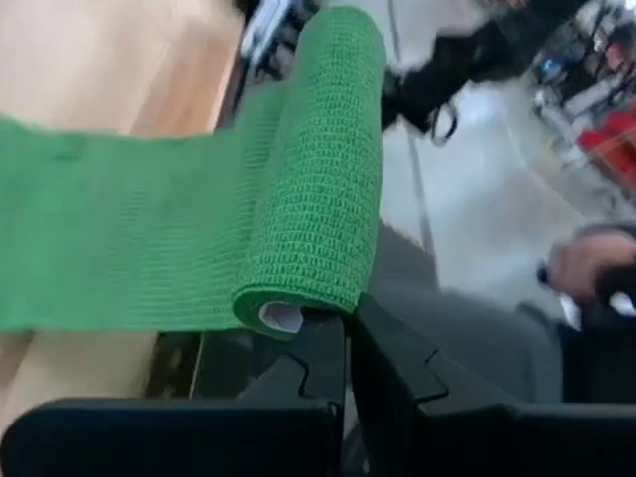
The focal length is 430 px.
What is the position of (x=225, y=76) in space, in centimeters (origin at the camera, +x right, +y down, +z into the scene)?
(-7.9, -13.8, 36.3)

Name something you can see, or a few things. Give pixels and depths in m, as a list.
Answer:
- roll (318,186): 0.108 m

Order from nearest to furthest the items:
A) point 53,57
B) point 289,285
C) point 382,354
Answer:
point 382,354
point 289,285
point 53,57

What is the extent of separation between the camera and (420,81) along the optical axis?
0.56 m

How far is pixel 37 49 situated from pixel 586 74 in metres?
5.80

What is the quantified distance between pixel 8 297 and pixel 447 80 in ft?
1.69

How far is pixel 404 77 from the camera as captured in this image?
0.58 meters

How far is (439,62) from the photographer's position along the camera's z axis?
0.54 metres

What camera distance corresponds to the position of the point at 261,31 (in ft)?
1.33

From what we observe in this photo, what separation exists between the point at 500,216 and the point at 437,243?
971 mm

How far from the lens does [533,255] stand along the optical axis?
9.944 feet

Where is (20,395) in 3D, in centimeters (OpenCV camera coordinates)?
(-12.3, 6.5, 17.0)

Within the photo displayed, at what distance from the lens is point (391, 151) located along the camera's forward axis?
2.34m

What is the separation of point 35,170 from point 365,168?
17.9 cm

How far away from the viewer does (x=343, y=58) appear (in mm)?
132

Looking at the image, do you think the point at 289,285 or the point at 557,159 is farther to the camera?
the point at 557,159

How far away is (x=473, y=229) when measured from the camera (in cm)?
256.7

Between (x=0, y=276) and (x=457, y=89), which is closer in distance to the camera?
(x=0, y=276)
